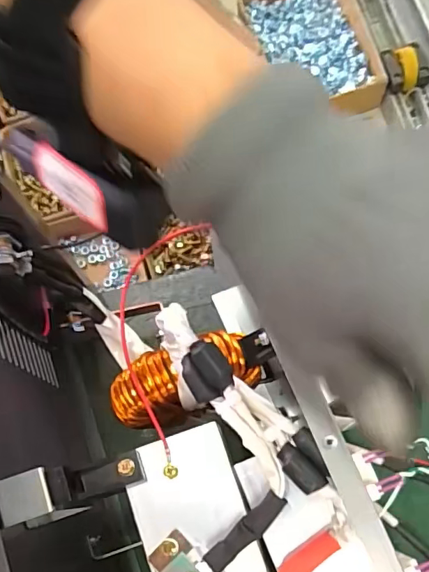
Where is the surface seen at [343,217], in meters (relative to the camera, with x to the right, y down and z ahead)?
(0.038, -0.015, 0.143)

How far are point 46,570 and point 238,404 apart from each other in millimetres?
238

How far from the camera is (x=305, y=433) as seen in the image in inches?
9.31

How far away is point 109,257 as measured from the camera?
0.654 meters

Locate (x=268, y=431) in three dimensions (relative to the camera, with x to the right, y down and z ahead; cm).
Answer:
(3.0, 8.4, 24.2)

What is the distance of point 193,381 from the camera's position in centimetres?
25.8

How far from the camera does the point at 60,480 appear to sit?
9.57 inches

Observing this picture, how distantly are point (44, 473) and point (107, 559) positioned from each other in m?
0.163

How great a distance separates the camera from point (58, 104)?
0.635 ft

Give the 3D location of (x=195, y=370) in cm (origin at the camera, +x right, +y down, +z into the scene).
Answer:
(-0.9, 5.2, 25.7)

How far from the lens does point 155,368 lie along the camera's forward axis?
0.331m

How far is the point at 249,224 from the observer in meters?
0.153

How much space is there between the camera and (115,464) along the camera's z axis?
0.879 ft

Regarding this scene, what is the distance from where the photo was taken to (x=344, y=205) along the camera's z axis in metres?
0.143

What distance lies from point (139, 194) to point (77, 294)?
0.215 metres
